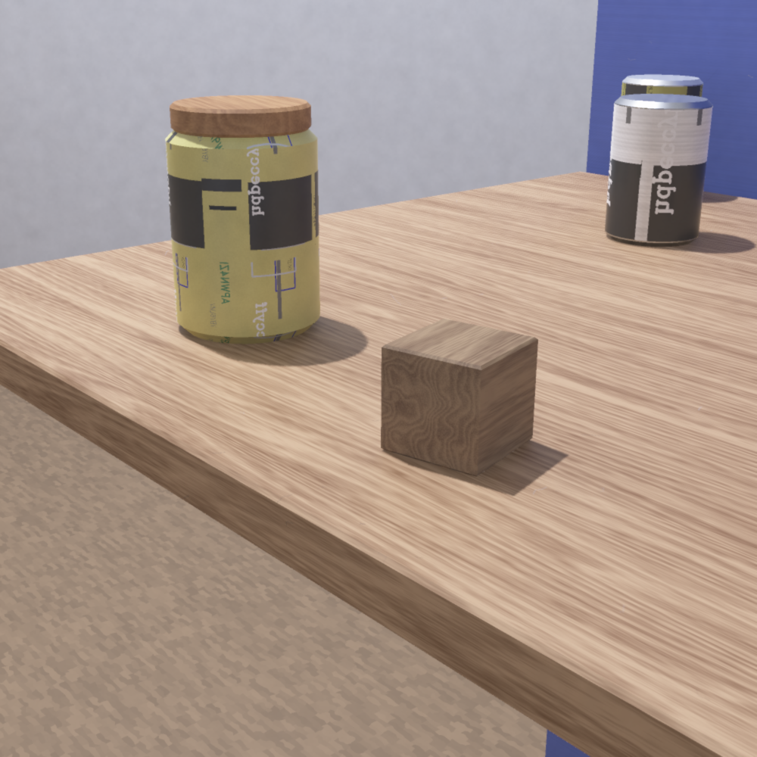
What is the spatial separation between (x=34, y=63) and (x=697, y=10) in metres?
3.255

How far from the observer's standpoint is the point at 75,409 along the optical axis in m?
0.562

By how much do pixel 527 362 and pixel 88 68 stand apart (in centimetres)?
368.7

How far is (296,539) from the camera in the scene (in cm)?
43.0

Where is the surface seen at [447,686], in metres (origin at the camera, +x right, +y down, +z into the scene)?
(0.113, 0.510, 1.795)

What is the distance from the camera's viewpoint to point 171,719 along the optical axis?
5.619ft

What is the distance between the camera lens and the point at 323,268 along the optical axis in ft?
2.564

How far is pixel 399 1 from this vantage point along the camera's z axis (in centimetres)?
362.5

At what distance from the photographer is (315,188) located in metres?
0.615

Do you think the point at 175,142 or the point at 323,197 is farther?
the point at 323,197

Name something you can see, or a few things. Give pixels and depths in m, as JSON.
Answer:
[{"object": "jar", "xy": [244, 217], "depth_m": 0.587}, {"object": "block", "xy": [458, 394], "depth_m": 0.446}]

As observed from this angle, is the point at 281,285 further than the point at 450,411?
Yes

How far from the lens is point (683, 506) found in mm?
430

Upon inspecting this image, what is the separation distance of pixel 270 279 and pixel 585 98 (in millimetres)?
3272

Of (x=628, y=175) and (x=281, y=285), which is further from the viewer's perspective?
(x=628, y=175)

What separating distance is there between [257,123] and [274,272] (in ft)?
0.267

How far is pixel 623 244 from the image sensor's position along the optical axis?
858mm

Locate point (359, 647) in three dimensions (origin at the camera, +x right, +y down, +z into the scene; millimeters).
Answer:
(-34, 471, 1900)
